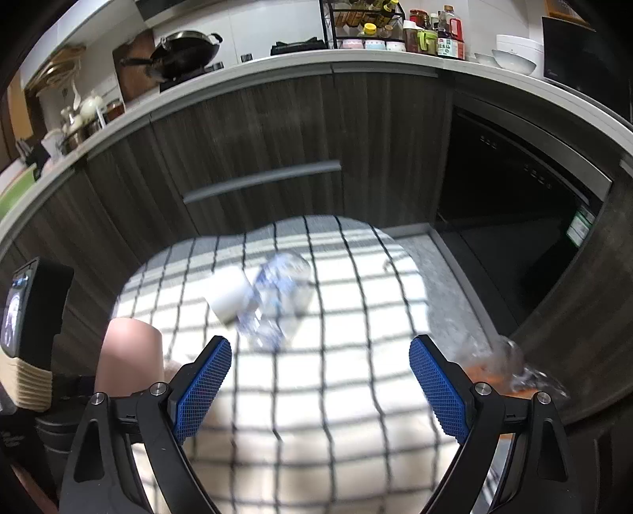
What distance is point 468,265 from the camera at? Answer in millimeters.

793 mm

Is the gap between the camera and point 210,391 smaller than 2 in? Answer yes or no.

no

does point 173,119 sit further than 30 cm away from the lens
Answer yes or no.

yes

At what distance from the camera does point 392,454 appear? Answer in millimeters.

199 mm

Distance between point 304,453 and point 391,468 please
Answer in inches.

3.8 in

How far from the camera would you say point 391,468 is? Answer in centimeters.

18.8 cm

